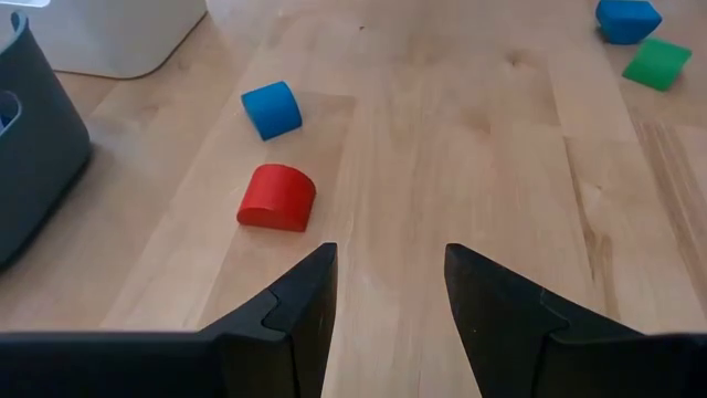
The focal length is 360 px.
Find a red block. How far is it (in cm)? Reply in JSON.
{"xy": [278, 199], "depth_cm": 18.8}
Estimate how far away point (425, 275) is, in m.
0.181
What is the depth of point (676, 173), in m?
0.214
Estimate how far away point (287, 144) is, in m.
0.235
